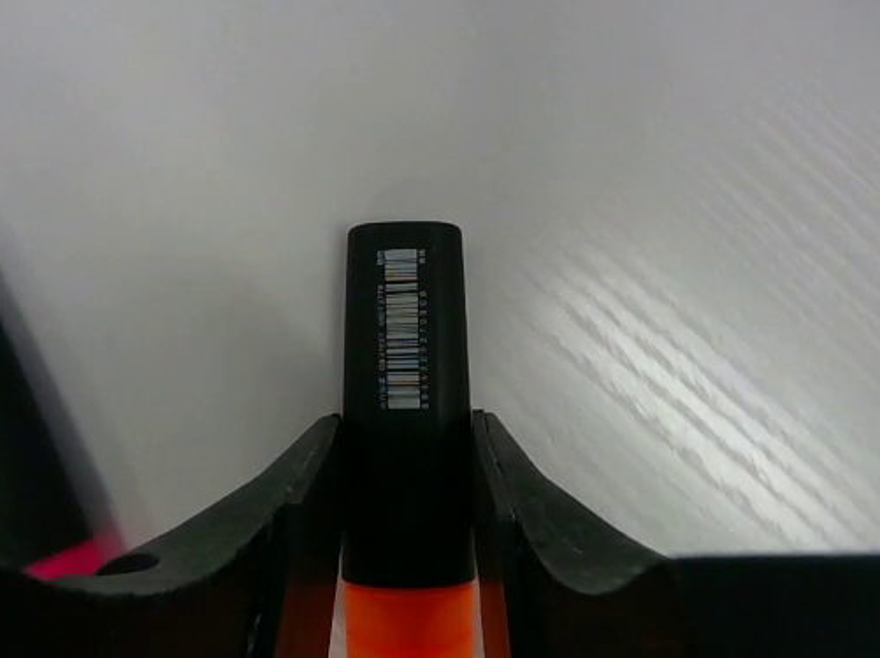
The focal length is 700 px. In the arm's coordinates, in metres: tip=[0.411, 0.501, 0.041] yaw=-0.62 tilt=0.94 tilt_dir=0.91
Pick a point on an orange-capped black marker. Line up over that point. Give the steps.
Orange-capped black marker: pixel (404, 327)
Going straight down, the gripper lands at: (409, 429)
Gap right in the picture ≈ -0.001 m
Gap up in the picture ≈ 0.022 m
Picture right, in the arm's axes = (cos(yaw), sin(yaw)) = (cos(-0.62), sin(-0.62)) = (0.814, -0.581)
Picture up, in the arm's axes = (-sin(yaw), cos(yaw)) = (0.581, 0.814)
Move = gap right × picture right + gap up × picture up = -0.001 × (0.814, -0.581) + 0.022 × (0.581, 0.814) = (0.012, 0.018) m
New position = tip + move = (0.411, 0.501) + (0.012, 0.018) = (0.423, 0.519) m
Length of the move = √(0.012² + 0.018²) = 0.022 m
Lined up already (within 0.02 m)? 0.022 ≥ 0.02, so no
